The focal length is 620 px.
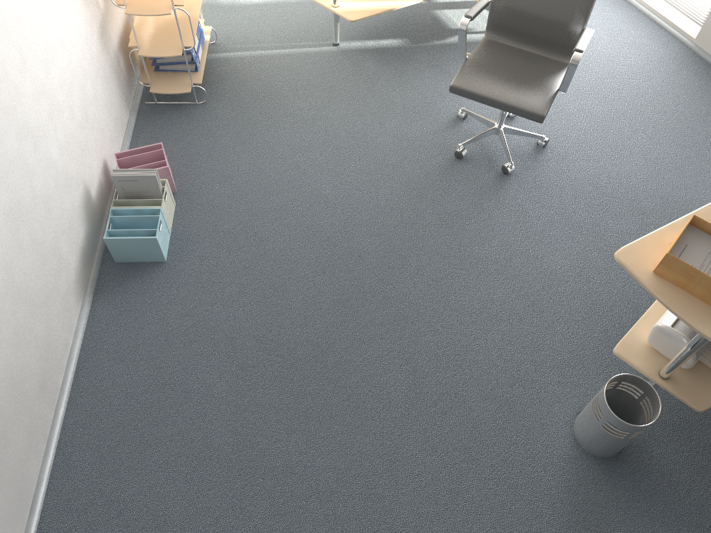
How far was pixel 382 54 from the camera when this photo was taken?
13.1 feet

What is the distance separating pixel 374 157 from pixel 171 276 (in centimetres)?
129

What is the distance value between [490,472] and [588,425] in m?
0.43

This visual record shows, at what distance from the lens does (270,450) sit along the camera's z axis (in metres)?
2.52

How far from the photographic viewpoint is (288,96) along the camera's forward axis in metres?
3.73

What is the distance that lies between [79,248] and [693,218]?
8.38 feet

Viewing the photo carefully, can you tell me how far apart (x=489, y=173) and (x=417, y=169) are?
1.31 feet

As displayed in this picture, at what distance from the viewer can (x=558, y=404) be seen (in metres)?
2.66

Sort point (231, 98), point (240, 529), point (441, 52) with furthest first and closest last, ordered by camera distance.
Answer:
1. point (441, 52)
2. point (231, 98)
3. point (240, 529)

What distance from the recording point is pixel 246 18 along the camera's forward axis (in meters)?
4.17

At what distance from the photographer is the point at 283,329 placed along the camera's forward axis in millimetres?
2833

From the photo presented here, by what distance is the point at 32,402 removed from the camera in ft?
7.77

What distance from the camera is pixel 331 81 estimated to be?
3.82 meters

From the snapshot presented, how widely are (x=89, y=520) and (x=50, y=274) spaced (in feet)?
3.23

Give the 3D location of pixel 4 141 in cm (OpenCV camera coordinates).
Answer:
(-125, -44, 219)

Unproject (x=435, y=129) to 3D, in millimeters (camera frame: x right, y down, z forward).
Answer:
(469, -802, 3603)

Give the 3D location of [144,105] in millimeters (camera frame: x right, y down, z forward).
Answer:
(-1257, -960, 3661)

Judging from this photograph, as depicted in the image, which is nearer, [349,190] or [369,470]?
[369,470]

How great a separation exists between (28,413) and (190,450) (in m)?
0.62

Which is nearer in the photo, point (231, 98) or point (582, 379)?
point (582, 379)

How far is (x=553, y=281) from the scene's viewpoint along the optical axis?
3.02 meters

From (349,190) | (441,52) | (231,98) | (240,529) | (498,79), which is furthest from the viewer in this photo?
(441,52)

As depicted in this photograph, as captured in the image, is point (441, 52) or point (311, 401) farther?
point (441, 52)
